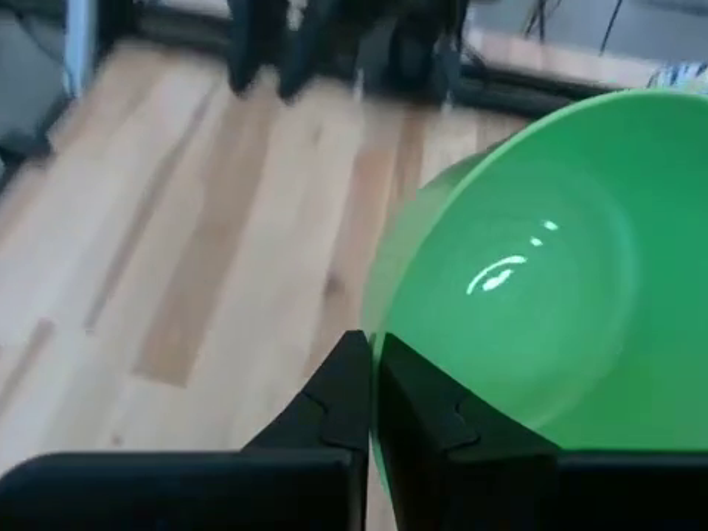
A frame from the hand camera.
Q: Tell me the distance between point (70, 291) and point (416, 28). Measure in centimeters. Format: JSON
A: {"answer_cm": 44.7}
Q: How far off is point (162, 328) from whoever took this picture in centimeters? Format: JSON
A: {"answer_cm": 39.0}
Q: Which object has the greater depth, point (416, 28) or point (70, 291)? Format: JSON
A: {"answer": "point (416, 28)"}
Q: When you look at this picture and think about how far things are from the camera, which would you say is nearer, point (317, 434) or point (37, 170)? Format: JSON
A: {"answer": "point (317, 434)"}
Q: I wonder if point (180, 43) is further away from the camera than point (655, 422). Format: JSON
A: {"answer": true}
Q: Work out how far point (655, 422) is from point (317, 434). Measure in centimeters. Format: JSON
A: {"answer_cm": 12.5}
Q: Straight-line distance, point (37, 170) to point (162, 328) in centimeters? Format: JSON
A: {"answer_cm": 22.7}
